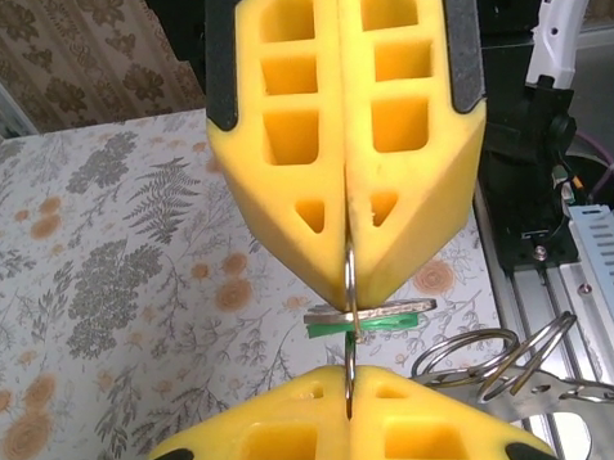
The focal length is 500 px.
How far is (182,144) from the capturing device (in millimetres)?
720

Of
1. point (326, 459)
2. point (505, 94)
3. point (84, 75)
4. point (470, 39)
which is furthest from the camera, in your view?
point (84, 75)

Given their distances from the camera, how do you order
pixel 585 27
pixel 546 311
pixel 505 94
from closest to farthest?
pixel 505 94 → pixel 546 311 → pixel 585 27

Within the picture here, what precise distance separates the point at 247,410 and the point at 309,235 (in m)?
0.029

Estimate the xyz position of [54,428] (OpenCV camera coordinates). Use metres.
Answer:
(-0.228, 0.180, 0.474)

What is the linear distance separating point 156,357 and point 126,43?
0.505 m

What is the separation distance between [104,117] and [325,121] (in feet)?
2.903

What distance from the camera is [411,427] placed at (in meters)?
0.072

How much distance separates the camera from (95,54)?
785 mm

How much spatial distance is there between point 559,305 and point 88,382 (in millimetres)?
444

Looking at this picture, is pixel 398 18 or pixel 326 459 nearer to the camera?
pixel 326 459

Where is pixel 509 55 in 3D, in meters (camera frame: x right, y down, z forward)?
(0.057, -0.049, 0.135)

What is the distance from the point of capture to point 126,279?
57.2 cm

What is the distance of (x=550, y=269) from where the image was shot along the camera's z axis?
0.456 meters

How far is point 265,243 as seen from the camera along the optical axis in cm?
10.0

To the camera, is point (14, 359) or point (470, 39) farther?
point (14, 359)

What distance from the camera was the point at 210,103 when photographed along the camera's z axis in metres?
0.092

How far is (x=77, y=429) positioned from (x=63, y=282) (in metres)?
0.189

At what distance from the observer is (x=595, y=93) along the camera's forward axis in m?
0.597

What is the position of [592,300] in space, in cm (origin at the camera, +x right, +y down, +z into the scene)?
(25.3, 6.2, 42.8)

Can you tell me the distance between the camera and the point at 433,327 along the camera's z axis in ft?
1.472

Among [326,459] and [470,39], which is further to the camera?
[470,39]

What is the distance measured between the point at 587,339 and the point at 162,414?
372 millimetres
